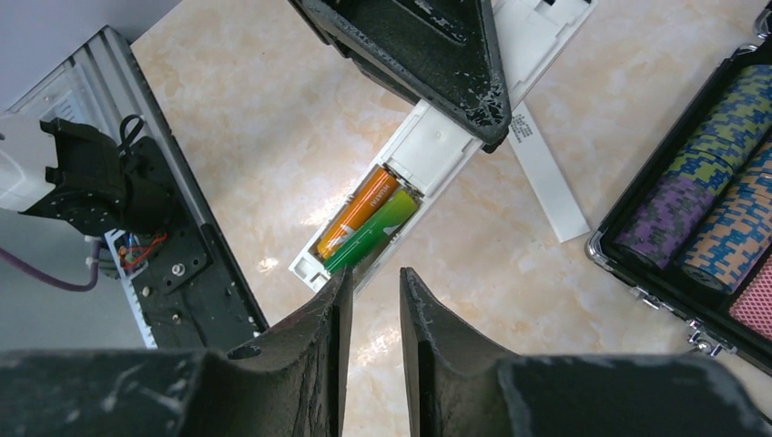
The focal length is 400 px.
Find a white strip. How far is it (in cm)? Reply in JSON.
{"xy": [566, 218], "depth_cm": 34.9}
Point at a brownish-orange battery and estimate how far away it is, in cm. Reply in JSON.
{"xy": [381, 186], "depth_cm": 15.2}
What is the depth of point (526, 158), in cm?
36.9
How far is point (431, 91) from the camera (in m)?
0.138
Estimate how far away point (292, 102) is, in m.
0.454
